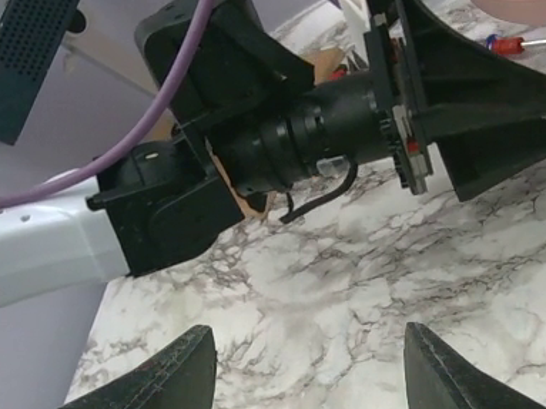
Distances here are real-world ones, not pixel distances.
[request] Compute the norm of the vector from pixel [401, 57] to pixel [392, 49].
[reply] Roughly 1.8 centimeters.
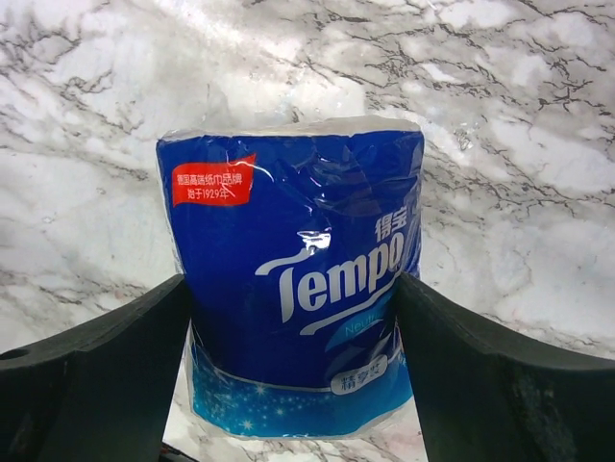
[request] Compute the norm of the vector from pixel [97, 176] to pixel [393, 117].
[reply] Roughly 17.9 centimeters.
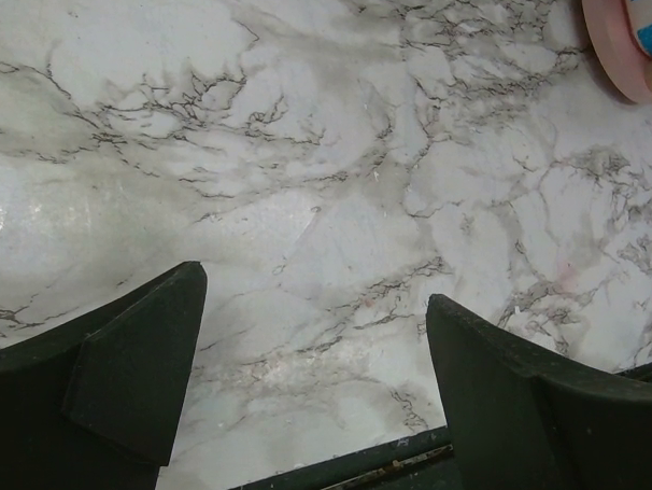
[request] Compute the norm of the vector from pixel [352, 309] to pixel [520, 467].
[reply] Roughly 18.7 centimeters.
